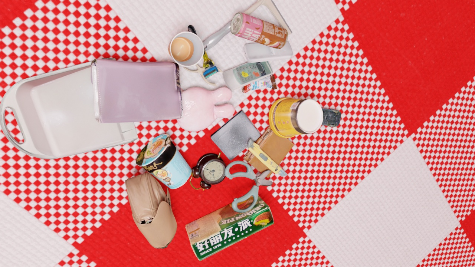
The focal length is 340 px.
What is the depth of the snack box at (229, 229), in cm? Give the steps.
Edge pixels: (190, 244), (268, 205)
Physical size ~ 25.3 cm
Size in pixels = sqrt((268 - 190)**2 + (244 - 205)**2) = 87 px
Distance = focal length * physical size / size in pixels = 340 * 25.3 / 87 = 98.9 cm
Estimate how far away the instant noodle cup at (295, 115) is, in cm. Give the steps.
Edge pixels: (268, 117), (323, 117)
Physical size ~ 15.3 cm
Size in pixels = 323 - 268 = 55 px
Distance = focal length * physical size / size in pixels = 340 * 15.3 / 55 = 94.6 cm
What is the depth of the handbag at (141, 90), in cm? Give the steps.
Edge pixels: (93, 90), (181, 90)
Physical size ~ 21.0 cm
Size in pixels = 181 - 93 = 88 px
Distance = focal length * physical size / size in pixels = 340 * 21.0 / 88 = 81.1 cm
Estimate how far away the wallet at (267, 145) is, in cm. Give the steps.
Edge pixels: (284, 137), (259, 171)
Physical size ~ 12.8 cm
Size in pixels = sqrt((284 - 259)**2 + (171 - 137)**2) = 42 px
Distance = focal length * physical size / size in pixels = 340 * 12.8 / 42 = 103.6 cm
